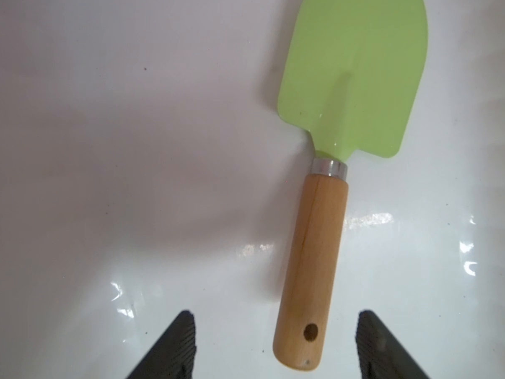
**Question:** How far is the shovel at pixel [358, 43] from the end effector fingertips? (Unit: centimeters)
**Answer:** 12.0

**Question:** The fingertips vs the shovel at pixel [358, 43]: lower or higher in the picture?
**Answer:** lower

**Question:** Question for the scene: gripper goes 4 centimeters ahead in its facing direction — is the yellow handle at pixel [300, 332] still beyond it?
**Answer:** no

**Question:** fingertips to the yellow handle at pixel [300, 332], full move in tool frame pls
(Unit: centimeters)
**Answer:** 1.1 to the right, 2.9 down, 1.9 forward

